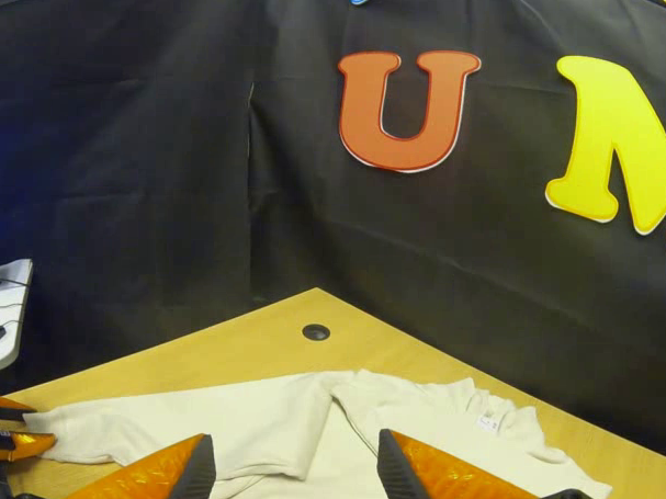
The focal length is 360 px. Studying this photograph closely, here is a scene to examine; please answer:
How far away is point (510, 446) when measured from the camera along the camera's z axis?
0.385m

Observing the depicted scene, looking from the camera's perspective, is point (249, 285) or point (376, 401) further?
point (249, 285)

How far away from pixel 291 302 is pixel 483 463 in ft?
1.865

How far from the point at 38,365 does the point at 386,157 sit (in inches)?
47.80

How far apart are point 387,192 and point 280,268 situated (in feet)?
1.377

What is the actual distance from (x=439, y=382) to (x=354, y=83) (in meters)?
0.691

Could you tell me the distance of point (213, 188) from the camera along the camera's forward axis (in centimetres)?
95.0

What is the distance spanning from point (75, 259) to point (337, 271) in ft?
2.512

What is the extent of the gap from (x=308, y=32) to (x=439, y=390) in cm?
93.9

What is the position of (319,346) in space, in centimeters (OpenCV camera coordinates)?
(-2.3, 20.6, 64.2)

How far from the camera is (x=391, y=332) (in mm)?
706

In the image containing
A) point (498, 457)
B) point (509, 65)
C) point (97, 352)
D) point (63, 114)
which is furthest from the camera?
point (97, 352)

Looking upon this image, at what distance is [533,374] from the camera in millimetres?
523

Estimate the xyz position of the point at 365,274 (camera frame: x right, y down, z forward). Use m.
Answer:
(0.072, 0.061, 0.760)

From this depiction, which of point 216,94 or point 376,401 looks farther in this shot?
point 216,94

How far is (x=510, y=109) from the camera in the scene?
497mm

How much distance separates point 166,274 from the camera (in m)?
0.939

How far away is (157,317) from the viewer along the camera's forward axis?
0.963 meters

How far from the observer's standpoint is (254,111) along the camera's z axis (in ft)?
3.013

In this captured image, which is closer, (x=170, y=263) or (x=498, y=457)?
(x=498, y=457)

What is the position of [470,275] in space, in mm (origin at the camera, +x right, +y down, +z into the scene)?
(248, 48, 600)

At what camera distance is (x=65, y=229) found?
2.636ft

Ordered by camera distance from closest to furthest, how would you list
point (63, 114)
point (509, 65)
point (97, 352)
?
point (509, 65)
point (63, 114)
point (97, 352)
